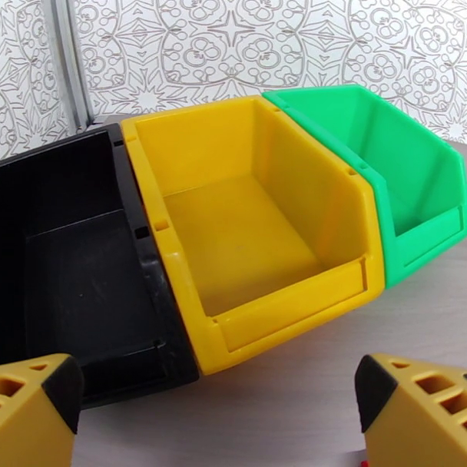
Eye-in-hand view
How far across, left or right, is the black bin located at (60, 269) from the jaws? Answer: 0.117 metres left or so.
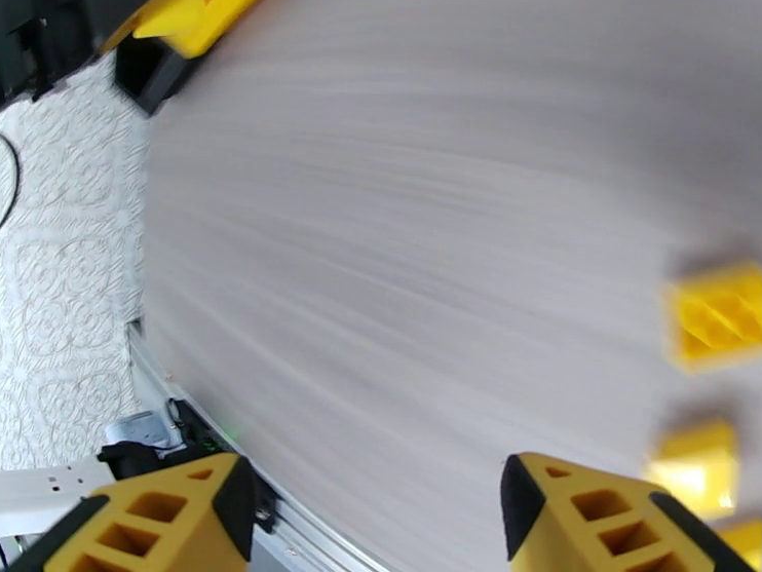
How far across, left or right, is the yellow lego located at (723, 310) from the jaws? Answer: 0.128 metres right or so.
